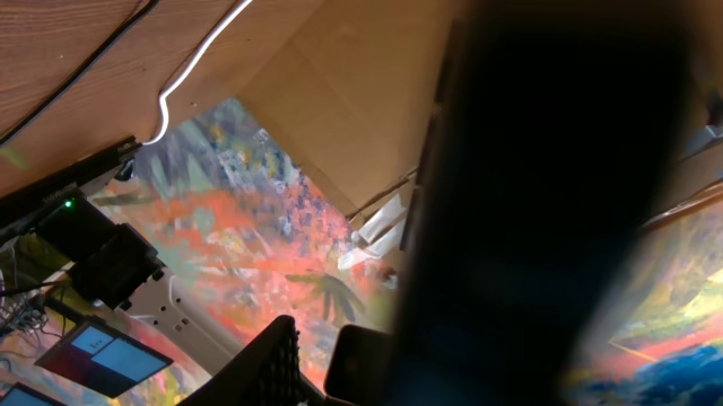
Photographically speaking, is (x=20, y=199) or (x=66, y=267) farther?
(x=66, y=267)

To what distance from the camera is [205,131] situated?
997 mm

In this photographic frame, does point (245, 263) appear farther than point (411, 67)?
Yes

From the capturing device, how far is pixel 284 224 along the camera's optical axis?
3.644 ft

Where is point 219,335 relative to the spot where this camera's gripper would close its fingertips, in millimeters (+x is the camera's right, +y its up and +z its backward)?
(-176, -129, -356)

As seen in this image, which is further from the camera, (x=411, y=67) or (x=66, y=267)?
(x=411, y=67)

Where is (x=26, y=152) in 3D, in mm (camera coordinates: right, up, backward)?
(-314, 48, -340)

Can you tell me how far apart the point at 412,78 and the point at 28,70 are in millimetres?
723

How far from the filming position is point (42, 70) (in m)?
0.26

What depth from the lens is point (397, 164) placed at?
96.0 cm

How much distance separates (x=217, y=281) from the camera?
1.24m

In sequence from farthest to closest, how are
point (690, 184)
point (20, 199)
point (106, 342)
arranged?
point (106, 342) > point (690, 184) > point (20, 199)

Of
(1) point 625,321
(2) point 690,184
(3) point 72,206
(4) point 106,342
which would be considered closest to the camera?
(3) point 72,206

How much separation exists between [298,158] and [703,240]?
1017 mm

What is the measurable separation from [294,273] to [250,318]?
10.92 inches

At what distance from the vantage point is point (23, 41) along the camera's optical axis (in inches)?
8.74

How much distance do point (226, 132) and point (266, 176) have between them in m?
0.16

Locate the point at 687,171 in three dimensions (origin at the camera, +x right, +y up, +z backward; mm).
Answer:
(704, 69, -788)

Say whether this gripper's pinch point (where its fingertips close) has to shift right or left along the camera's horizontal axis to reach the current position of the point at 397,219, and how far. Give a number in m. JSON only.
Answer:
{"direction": "right", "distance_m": 0.098}

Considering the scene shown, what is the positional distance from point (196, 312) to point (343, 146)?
0.60 m

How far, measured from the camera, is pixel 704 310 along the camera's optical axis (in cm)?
96.1

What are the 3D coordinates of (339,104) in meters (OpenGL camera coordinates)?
(-0.057, 0.245, -0.905)

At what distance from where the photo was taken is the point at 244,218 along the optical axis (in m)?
1.11

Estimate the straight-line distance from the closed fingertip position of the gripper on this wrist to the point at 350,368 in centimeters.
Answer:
13.6

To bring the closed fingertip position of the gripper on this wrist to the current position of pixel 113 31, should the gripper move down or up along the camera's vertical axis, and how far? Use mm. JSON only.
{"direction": "up", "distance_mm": 167}

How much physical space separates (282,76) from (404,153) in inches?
14.04

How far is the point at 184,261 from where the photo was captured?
1216mm
